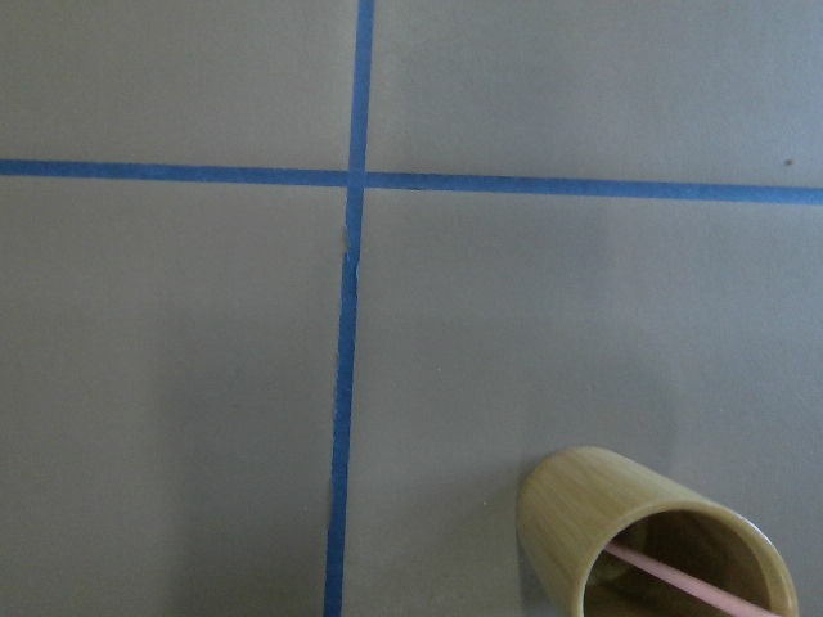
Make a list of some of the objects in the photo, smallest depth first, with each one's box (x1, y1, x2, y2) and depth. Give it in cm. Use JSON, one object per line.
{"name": "pink stick", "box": [604, 542, 779, 617], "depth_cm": 23.2}
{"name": "bamboo cup", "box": [517, 447, 799, 617], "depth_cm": 26.2}

